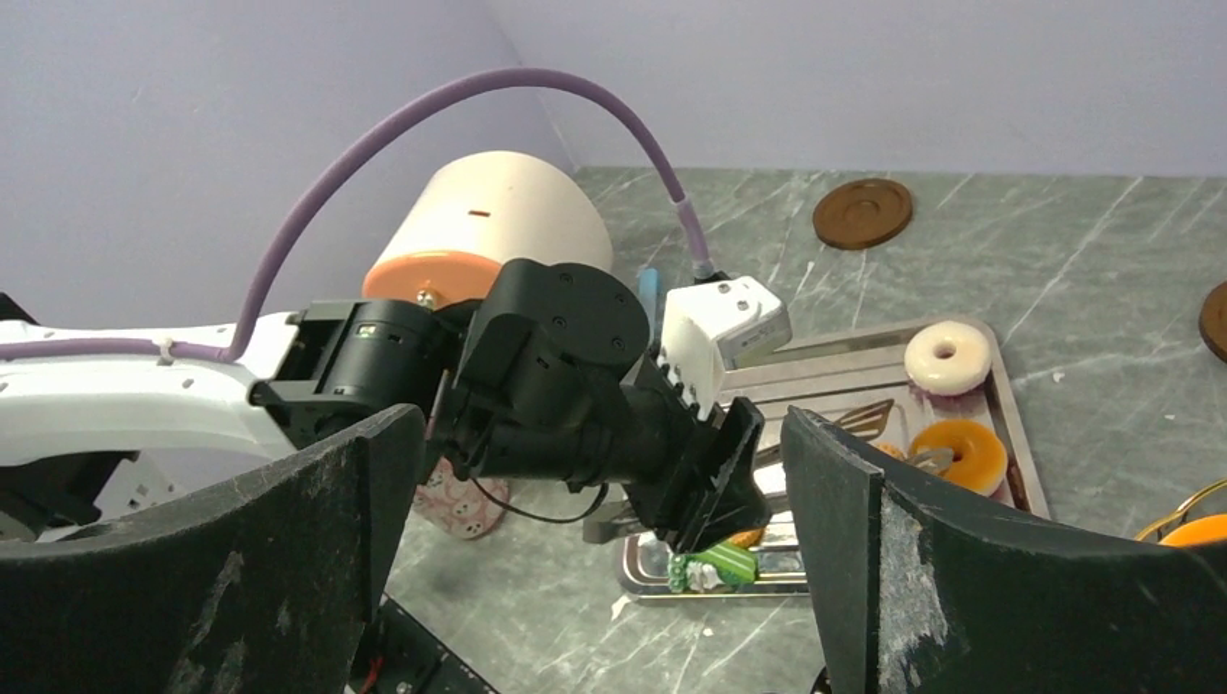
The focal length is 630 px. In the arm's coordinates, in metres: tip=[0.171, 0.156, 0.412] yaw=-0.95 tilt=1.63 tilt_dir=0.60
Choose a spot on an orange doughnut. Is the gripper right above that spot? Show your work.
Orange doughnut: at (960, 434)
Spot straight below the gripper: below the picture
Error right in the picture ≈ 0.128 m
Error up in the picture ≈ 0.200 m
Picture right, in the arm's axes = (cos(yaw), sin(yaw)) = (cos(-0.95), sin(-0.95)) = (0.582, -0.813)
Picture up, in the arm's axes = (-sin(yaw), cos(yaw)) = (0.813, 0.582)
Move = error right × picture right + error up × picture up = 0.128 × (0.582, -0.813) + 0.200 × (0.813, 0.582) = (0.237, 0.012) m
Goal = tip + move = (0.171, 0.156) + (0.237, 0.012) = (0.408, 0.168) m
Length of the move = √(0.237² + 0.012²) = 0.237 m
Lined up (within 0.02 m)? 0.237 ≥ 0.02, so no
